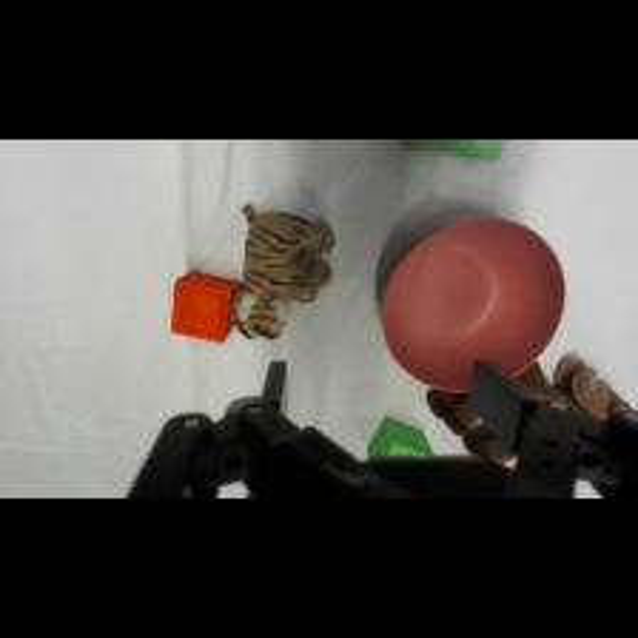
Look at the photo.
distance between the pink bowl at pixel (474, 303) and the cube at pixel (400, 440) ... 7.4 inches.
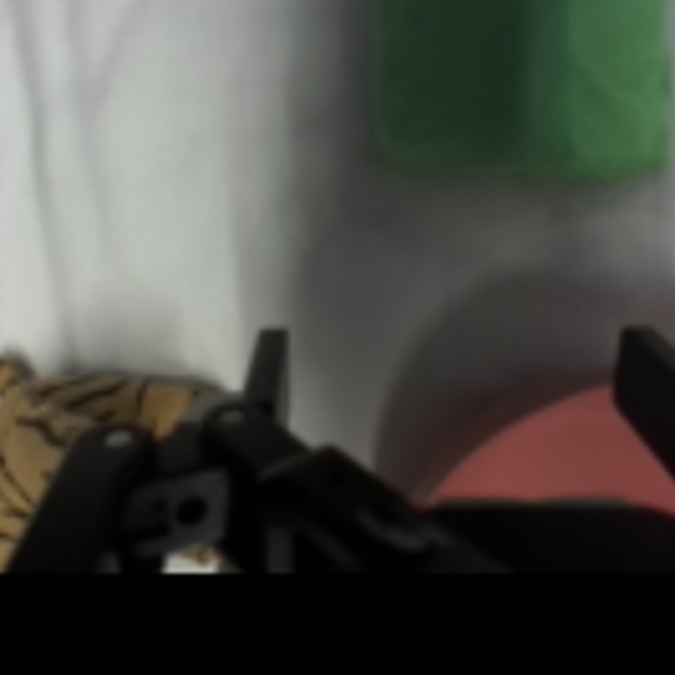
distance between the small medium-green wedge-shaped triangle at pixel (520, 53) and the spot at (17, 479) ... 7.7 inches.
